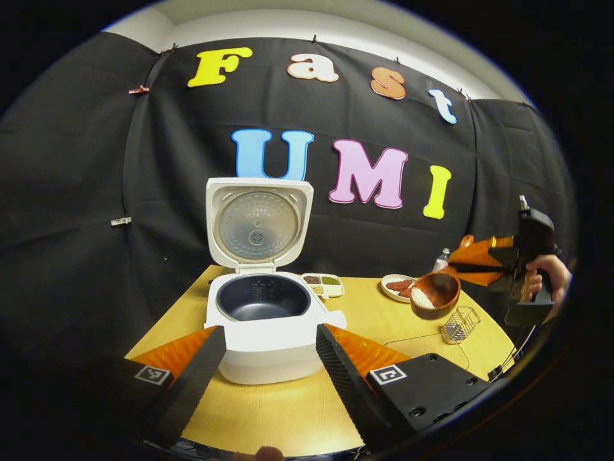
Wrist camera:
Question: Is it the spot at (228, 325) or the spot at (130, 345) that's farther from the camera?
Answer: the spot at (130, 345)

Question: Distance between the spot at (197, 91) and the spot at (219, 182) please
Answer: about 68.7 centimetres

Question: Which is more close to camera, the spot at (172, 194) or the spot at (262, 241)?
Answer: the spot at (262, 241)

